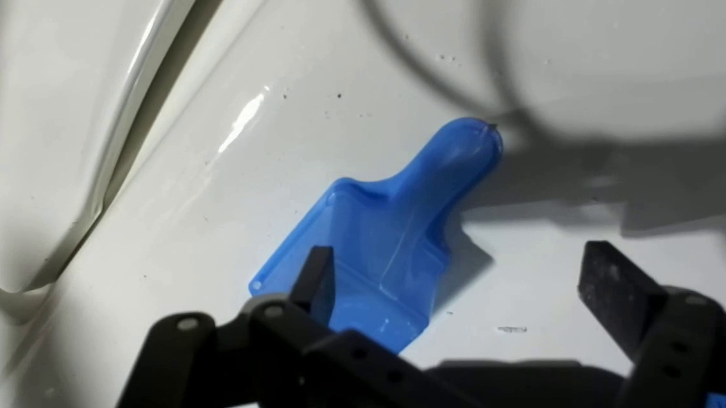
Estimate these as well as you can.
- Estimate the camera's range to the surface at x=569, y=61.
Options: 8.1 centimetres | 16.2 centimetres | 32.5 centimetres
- 16.2 centimetres
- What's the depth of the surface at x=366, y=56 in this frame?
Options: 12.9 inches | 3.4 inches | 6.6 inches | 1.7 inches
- 6.6 inches
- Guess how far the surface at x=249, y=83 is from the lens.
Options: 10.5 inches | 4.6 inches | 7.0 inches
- 7.0 inches
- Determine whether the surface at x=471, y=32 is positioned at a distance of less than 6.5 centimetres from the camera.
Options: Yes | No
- No
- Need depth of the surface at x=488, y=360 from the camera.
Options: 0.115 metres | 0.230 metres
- 0.230 metres
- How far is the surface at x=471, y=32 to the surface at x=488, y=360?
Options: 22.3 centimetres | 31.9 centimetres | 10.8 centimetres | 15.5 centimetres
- 15.5 centimetres
